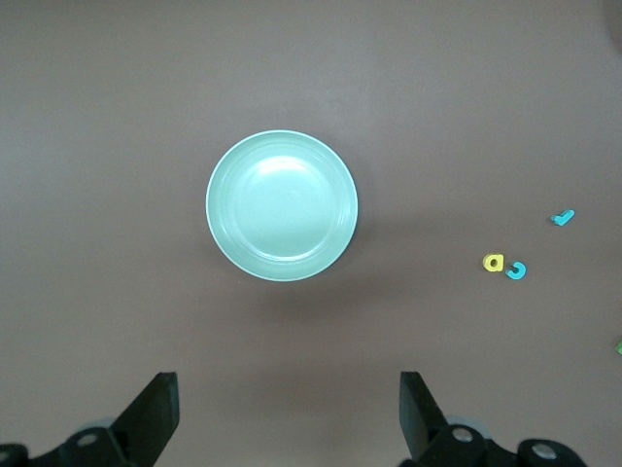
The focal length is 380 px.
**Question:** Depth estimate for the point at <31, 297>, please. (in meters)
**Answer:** 0.548 meters from the camera.

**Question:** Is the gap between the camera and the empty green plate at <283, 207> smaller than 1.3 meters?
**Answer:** yes

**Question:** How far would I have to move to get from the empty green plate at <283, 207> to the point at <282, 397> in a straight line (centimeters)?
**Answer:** They're about 28.9 centimeters apart.

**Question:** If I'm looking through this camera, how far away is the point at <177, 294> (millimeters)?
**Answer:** I'd estimate 542 millimeters.

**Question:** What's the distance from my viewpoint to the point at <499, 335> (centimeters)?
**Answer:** Around 54.2 centimeters.

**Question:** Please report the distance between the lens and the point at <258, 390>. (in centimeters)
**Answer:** 56.8 centimeters or so.

